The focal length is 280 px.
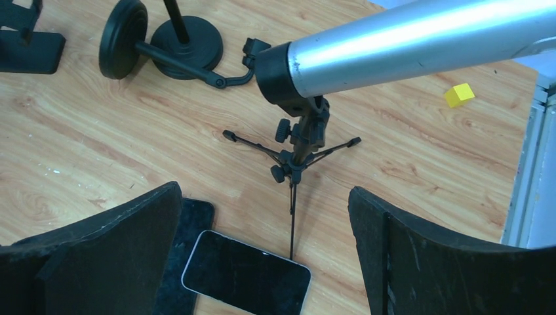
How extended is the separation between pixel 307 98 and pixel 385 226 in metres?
0.083

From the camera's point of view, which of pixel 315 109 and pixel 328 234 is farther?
pixel 328 234

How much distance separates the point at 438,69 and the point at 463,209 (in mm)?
347

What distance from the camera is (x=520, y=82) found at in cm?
45.9

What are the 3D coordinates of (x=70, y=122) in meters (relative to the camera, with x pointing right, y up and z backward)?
(-0.294, 0.048, -0.401)

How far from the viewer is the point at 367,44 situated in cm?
12.5

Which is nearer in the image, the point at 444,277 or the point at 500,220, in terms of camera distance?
the point at 444,277

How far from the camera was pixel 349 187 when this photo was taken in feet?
1.282

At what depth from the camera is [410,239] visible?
0.080m

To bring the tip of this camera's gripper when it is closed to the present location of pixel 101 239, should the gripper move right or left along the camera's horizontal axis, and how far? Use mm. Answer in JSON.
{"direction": "left", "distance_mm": 45}

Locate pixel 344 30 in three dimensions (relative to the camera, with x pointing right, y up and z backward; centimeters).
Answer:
(3.2, 5.8, -13.0)

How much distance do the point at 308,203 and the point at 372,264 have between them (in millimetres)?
271

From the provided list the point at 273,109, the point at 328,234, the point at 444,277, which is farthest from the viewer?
the point at 273,109

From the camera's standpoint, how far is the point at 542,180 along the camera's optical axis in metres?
0.438

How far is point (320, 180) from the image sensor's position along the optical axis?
39.2 cm

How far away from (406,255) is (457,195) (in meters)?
0.383

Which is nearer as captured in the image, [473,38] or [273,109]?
[473,38]

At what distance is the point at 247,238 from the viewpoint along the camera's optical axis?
363 millimetres

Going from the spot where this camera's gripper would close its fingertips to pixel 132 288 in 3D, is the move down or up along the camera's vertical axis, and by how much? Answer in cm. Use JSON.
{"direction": "down", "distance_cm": 2.9}

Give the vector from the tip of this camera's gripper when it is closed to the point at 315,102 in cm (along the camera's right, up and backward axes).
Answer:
(3.2, 5.3, -3.4)

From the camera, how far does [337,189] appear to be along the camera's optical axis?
389mm

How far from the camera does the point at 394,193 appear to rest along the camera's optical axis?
0.391 metres

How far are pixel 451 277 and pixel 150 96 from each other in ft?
1.439

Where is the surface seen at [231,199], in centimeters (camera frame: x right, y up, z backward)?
(-5.9, -5.9, -37.7)

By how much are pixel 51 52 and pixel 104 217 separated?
472mm

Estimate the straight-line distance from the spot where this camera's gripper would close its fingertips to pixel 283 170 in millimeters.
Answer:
176

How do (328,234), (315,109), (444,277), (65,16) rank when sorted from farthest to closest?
(65,16)
(328,234)
(315,109)
(444,277)
